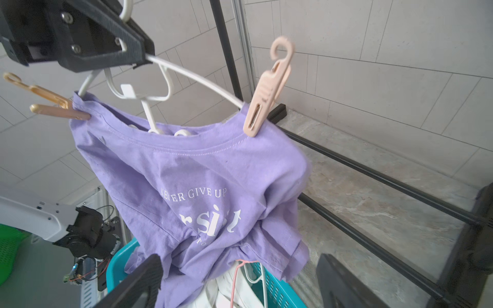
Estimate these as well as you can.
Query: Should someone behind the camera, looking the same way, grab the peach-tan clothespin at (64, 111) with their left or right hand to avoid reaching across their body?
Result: left
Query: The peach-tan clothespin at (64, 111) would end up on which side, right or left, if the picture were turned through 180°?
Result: right
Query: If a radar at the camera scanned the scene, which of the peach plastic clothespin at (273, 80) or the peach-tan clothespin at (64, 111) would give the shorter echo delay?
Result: the peach plastic clothespin
